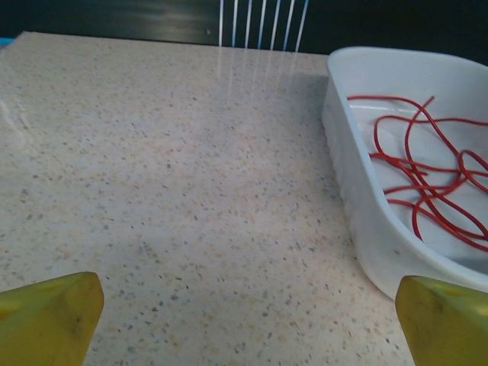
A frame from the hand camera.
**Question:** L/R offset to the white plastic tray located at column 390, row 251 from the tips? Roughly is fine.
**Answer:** 3in to the right

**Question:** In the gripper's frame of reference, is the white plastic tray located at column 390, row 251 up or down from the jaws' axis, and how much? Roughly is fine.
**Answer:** 1in down

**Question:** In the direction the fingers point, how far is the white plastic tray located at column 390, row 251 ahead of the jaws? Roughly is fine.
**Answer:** about 2in

